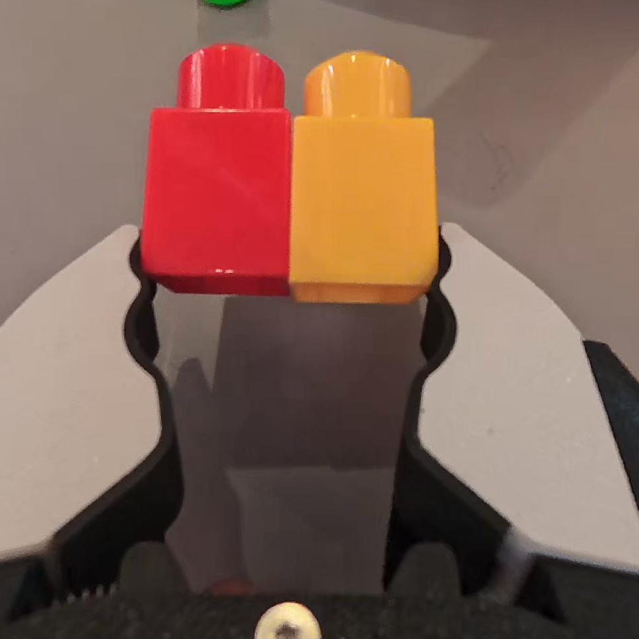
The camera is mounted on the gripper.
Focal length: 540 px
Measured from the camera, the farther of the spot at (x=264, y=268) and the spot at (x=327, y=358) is the spot at (x=327, y=358).
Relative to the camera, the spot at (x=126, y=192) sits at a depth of 7.8 inches.
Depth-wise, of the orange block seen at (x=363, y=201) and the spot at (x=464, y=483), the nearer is the spot at (x=464, y=483).
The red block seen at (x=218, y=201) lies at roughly 4.4 inches from the camera.
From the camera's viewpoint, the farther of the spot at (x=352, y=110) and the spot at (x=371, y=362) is the spot at (x=371, y=362).
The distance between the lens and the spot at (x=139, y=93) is 8.4 inches.
